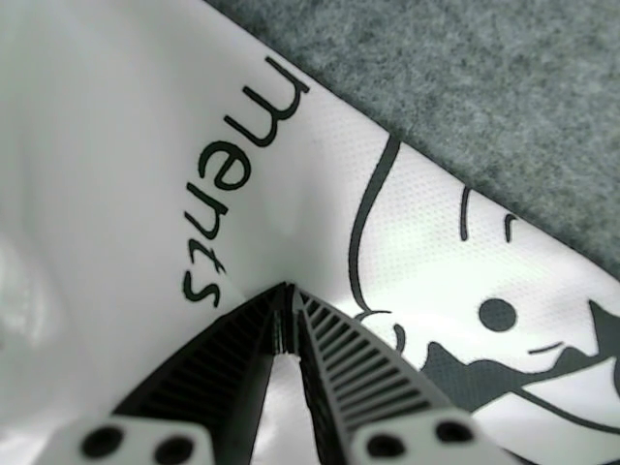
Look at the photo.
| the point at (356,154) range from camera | 0.13m. |
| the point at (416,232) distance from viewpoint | 0.14m. |
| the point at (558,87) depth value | 0.12m. |
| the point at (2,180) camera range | 0.12m. |
